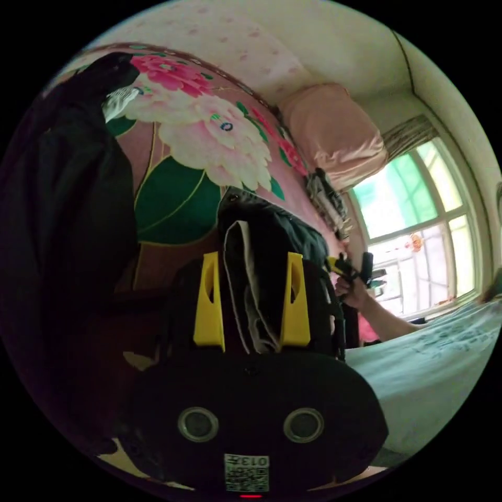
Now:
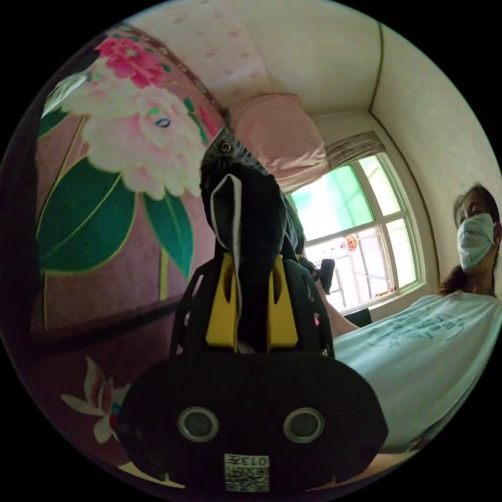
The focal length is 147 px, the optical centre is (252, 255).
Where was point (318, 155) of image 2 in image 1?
[376, 144]
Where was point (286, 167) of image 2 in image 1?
[346, 159]
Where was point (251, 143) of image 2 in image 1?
[307, 137]
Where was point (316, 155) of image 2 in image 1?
[374, 144]
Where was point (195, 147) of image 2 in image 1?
[259, 145]
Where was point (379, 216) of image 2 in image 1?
[442, 212]
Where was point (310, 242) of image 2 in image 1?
[374, 240]
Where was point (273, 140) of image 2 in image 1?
[329, 133]
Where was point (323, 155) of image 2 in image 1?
[381, 144]
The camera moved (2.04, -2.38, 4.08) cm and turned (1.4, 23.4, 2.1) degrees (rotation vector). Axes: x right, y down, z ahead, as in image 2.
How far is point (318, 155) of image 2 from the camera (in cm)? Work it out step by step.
In image 1: (376, 144)
Lens distortion: too large to triangulate
Depth by eye ~ 114.3 cm
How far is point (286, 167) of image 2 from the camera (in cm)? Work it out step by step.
In image 1: (346, 159)
Lens distortion: too large to triangulate
Depth by eye ~ 120.0 cm
